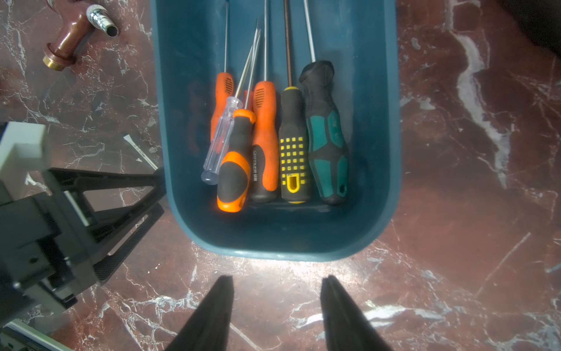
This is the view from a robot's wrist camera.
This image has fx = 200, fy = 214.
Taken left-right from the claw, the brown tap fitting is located 239 millimetres left.
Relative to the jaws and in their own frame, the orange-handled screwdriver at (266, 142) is 10 millimetres left, 34 millimetres up and 102 millimetres forward.
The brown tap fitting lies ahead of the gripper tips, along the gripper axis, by 233 millimetres.
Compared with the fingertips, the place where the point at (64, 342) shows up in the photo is lower.
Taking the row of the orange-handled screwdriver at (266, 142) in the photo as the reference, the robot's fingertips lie below it.
